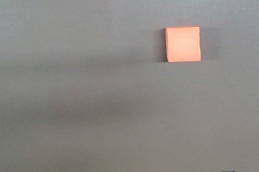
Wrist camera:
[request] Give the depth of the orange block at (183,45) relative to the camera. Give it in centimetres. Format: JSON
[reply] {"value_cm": 55.4}
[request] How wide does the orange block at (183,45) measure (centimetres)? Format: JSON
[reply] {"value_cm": 6.6}
